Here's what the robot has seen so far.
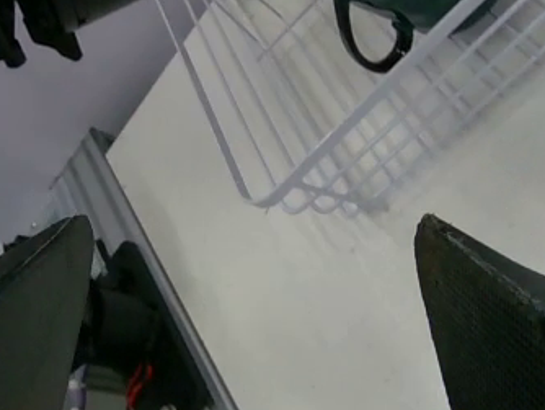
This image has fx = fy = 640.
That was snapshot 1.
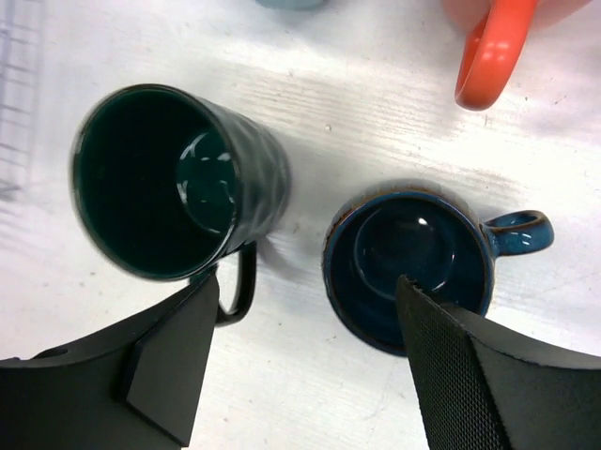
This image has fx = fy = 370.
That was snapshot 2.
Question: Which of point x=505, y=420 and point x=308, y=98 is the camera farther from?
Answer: point x=308, y=98

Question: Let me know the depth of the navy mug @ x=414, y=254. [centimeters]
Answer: 22.0

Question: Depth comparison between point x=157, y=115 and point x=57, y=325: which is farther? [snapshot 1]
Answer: point x=157, y=115

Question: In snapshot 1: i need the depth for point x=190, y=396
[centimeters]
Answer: 50.4

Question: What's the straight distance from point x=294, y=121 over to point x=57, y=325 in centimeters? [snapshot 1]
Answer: 43.0

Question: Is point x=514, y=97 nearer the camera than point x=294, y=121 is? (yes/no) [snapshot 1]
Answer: Yes.

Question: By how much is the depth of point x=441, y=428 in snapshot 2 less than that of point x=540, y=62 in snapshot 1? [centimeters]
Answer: 30.6

